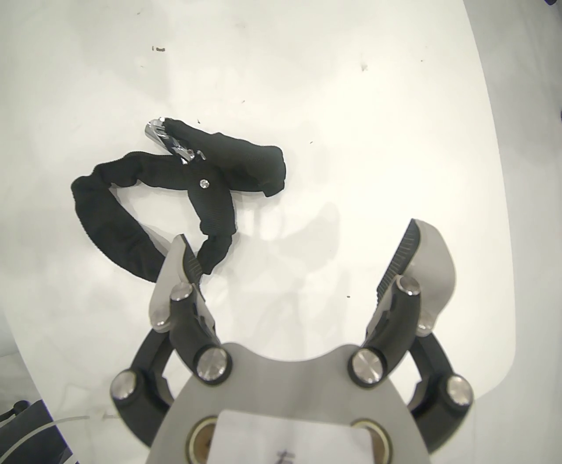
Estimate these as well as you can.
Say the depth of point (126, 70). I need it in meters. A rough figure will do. 0.17 meters
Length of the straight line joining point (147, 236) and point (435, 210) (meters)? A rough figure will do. 0.30 meters
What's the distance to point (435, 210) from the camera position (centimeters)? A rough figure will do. 25 centimeters
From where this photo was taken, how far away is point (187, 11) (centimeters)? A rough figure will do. 18 centimeters
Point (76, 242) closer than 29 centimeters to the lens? yes
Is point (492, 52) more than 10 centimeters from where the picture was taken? yes
